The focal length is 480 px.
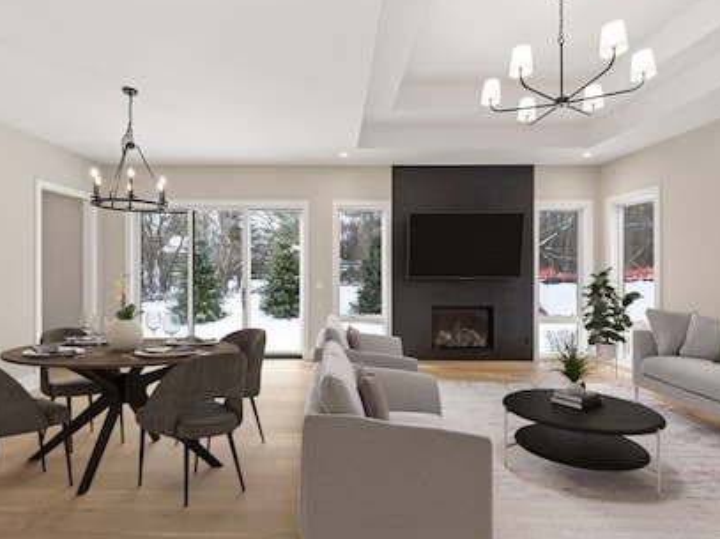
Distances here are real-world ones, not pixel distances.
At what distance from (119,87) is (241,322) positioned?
3.55 m

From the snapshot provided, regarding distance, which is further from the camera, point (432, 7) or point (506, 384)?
point (506, 384)

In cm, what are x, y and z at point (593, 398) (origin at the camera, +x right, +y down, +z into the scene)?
(148, 82, 316)

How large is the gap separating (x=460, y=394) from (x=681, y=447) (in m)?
1.85

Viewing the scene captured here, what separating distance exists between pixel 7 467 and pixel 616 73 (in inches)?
233

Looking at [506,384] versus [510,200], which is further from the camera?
[510,200]

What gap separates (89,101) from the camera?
12.7 ft

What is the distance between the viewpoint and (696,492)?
9.49ft

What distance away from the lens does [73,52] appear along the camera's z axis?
3006mm

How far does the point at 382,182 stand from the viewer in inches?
261

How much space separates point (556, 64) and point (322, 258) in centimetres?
353

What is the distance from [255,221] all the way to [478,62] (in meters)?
3.46

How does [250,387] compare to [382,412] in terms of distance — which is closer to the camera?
[382,412]

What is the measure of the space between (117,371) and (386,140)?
3965mm

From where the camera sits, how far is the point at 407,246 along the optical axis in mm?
6506

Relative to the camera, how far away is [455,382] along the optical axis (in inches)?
214

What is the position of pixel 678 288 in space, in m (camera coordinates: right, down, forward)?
(3.39, 0.21, 5.35)

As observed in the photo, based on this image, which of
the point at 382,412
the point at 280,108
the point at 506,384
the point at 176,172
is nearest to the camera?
the point at 382,412

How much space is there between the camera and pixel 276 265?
21.5 feet

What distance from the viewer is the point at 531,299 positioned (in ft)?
22.1

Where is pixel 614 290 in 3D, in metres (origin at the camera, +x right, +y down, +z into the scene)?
(3.09, 0.26, 6.07)

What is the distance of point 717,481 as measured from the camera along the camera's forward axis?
3.04 m

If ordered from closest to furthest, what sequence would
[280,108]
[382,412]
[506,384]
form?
[382,412], [280,108], [506,384]
